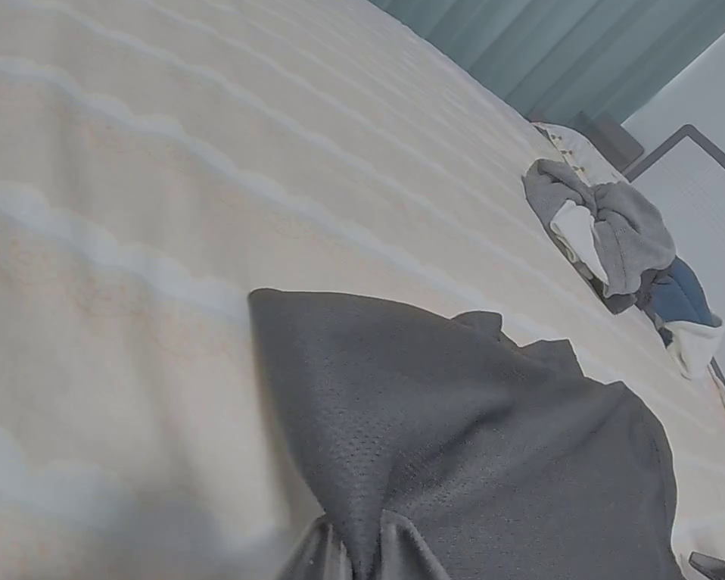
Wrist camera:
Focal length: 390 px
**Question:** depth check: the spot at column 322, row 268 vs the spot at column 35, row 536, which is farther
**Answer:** My answer is the spot at column 322, row 268.

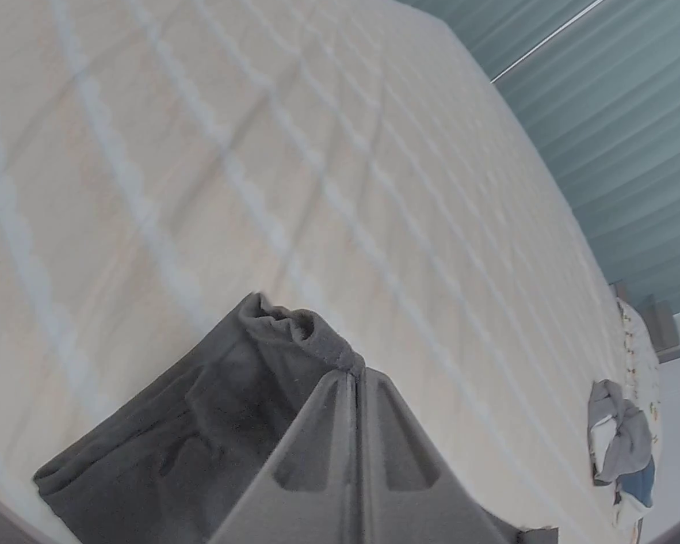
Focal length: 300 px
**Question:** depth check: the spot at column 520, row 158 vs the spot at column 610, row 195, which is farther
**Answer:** My answer is the spot at column 610, row 195.

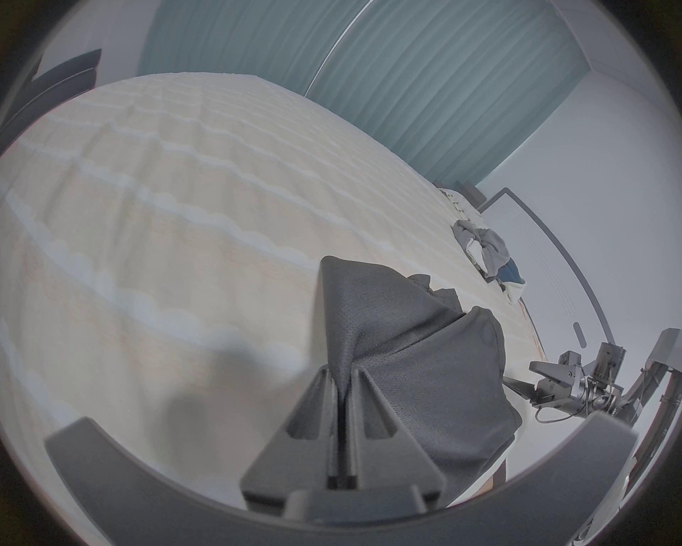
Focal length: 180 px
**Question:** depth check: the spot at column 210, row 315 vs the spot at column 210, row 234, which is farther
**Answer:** My answer is the spot at column 210, row 234.

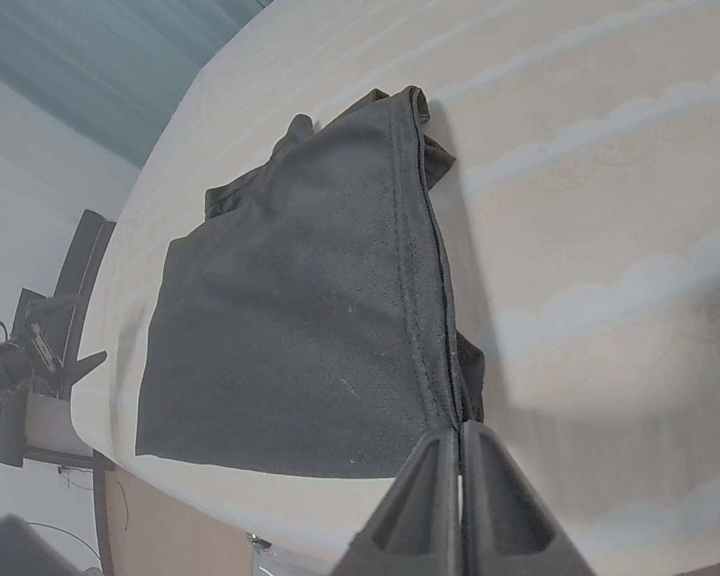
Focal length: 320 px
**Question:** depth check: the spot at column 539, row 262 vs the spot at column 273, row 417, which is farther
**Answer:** My answer is the spot at column 273, row 417.

